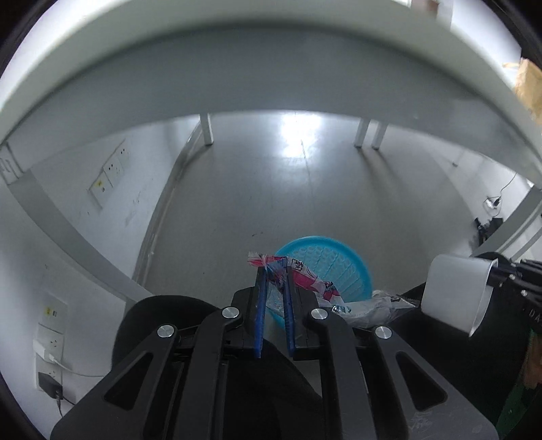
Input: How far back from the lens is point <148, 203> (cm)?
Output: Estimated at 76.1 centimeters.
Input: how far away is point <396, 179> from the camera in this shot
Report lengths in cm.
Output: The camera is 112.0 centimeters from point <396, 179>.
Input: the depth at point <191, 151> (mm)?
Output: Around 1197 millimeters.
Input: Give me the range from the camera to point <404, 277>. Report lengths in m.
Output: It's roughly 0.735 meters from the lens.
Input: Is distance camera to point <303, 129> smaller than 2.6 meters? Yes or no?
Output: Yes.
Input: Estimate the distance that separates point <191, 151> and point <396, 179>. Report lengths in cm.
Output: roughly 130.3 centimeters
